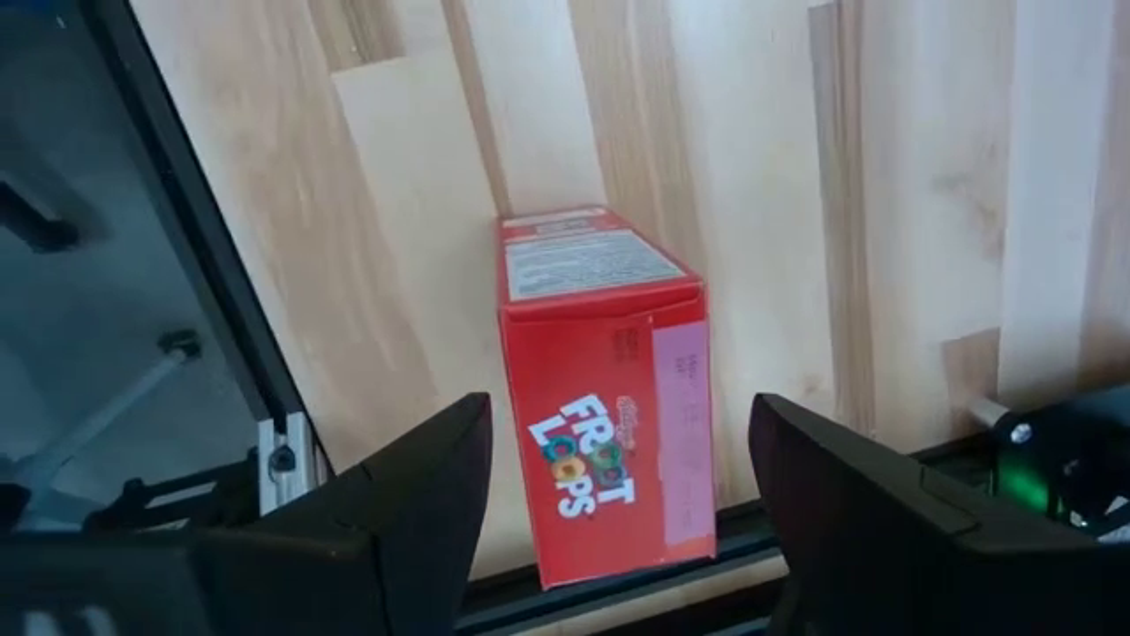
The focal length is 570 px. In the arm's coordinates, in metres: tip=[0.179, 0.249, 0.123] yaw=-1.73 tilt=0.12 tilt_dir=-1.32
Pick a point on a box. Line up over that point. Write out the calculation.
Box: at (602, 311)
Spot straight below the gripper: (617, 397)
Error right in the image: about -0.003 m
Error up in the image: about 0.019 m
Image right, in the arm's axes = (cos(yaw), sin(yaw)) = (cos(-1.73), sin(-1.73)) = (-0.159, -0.987)
Image up, in the arm's axes = (-sin(yaw), cos(yaw)) = (0.987, -0.159)
Move = error right * image right + error up * image up = -0.003 * (-0.159, -0.987) + 0.019 * (0.987, -0.159) = (0.019, 0.000) m
Goal = tip + move = (0.179, 0.249) + (0.019, 0.000) = (0.198, 0.249) m
Distance to move = sqrt(0.019^2 + 0.000^2) = 0.019 m
Lined up to begin with (within 0.02 m)? 0.019 < 0.02, so yes
